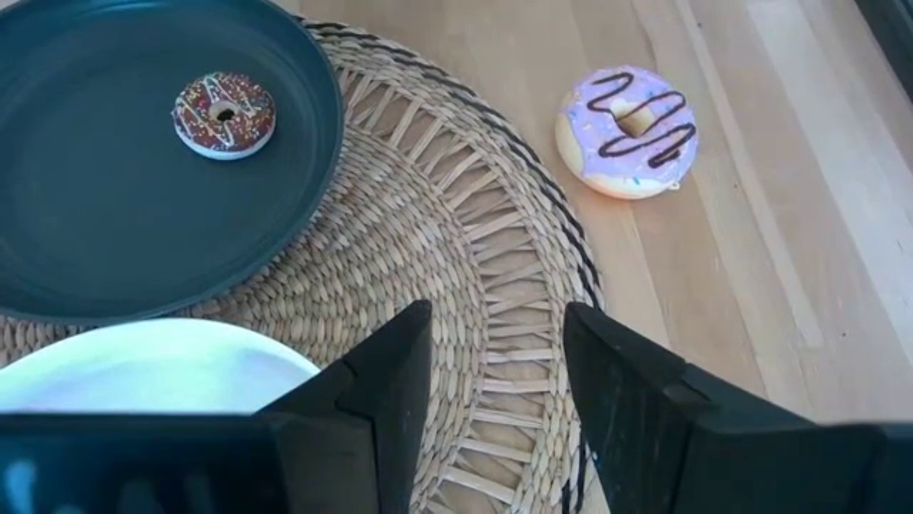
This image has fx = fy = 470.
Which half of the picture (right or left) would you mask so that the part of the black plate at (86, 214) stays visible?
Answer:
right
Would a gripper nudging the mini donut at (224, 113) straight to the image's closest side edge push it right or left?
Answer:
left
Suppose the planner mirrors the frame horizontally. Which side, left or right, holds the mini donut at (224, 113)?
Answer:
right
